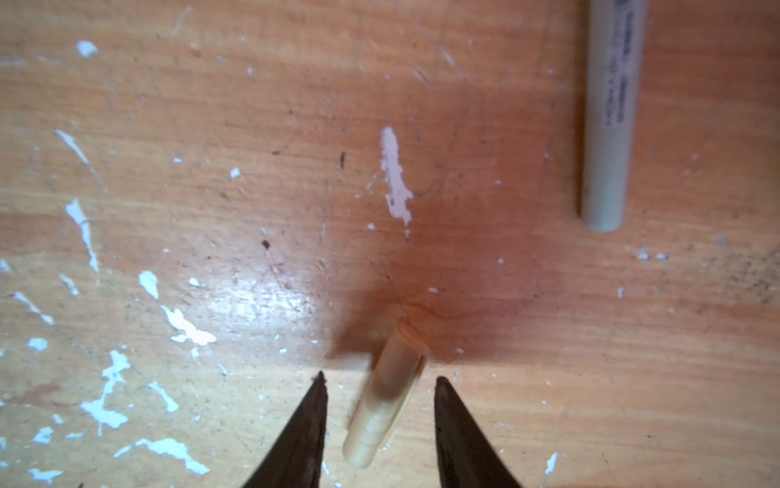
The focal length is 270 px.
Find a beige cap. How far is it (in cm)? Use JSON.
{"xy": [386, 393], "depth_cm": 9.4}
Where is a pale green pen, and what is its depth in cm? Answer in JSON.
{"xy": [607, 114], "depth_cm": 7.4}
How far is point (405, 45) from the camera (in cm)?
7.6
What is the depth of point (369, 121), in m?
0.081
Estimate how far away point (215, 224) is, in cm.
8.9
